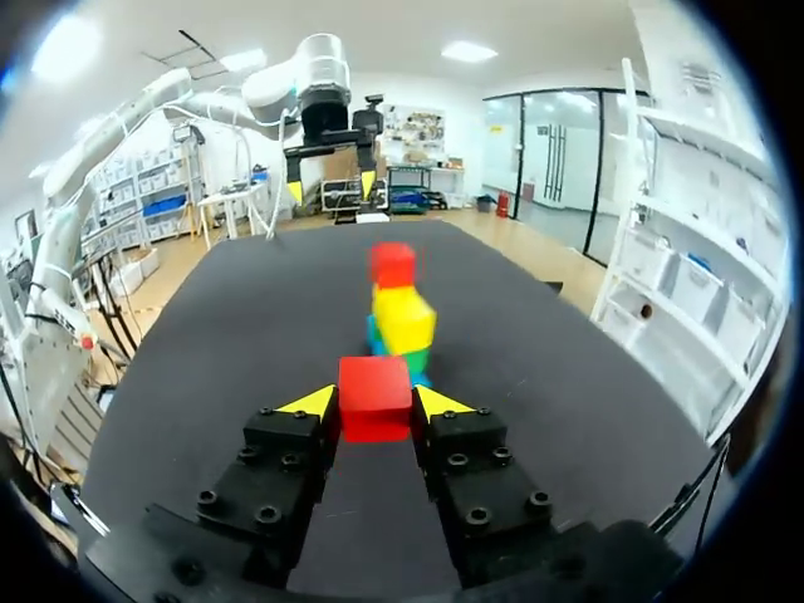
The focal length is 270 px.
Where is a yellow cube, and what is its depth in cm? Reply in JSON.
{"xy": [403, 314], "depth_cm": 19.5}
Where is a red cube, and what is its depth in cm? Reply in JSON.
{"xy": [374, 396], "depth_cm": 9.8}
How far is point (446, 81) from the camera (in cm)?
366.6
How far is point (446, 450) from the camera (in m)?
0.064
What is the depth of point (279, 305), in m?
0.362
